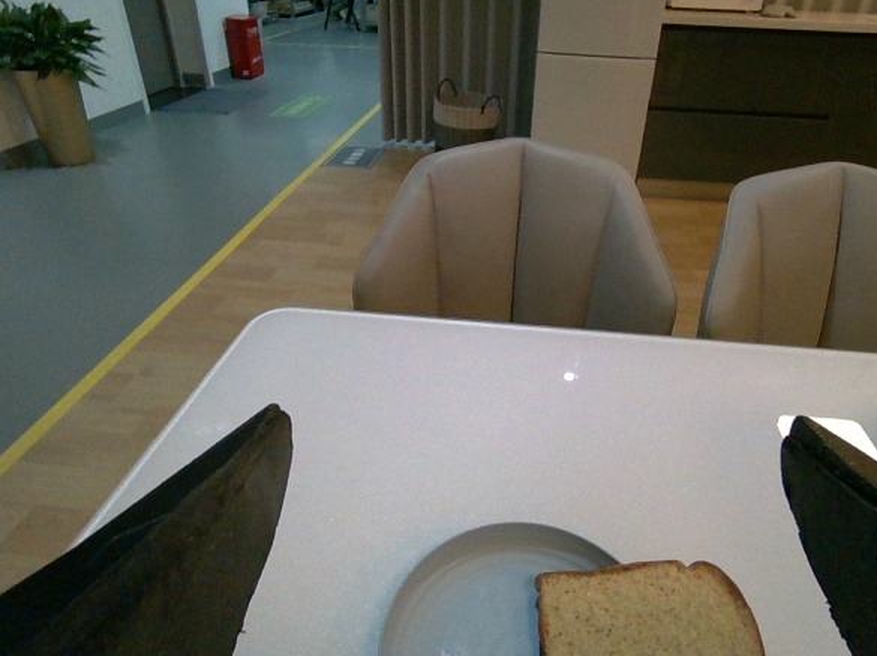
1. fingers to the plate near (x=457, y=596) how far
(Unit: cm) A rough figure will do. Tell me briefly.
About 40 centimeters straight-line.
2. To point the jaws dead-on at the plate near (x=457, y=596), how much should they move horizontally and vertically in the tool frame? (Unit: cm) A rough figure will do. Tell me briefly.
Move 2 centimeters to the left and 35 centimeters down.
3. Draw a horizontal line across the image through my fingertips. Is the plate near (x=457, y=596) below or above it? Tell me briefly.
In the image, the plate near (x=457, y=596) is below the fingertips.
